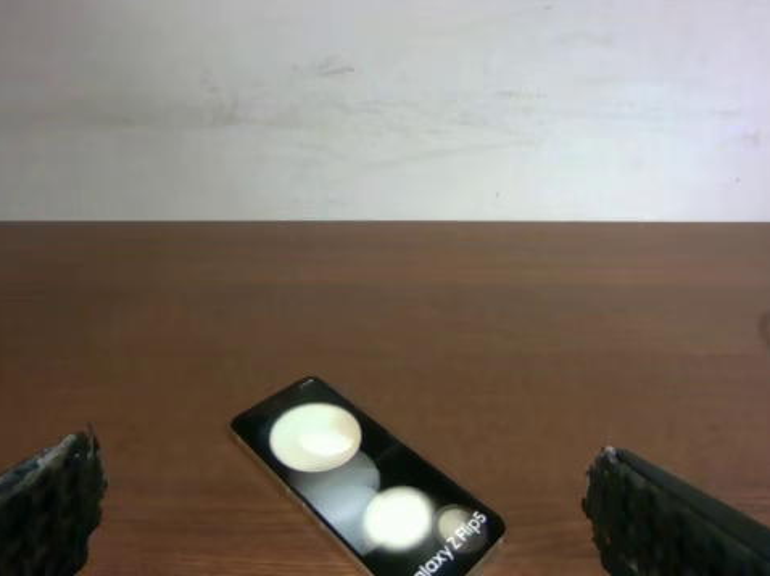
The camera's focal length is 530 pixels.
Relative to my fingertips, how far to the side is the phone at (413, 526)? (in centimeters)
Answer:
3 centimeters to the right
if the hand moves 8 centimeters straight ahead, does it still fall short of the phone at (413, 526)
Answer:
yes
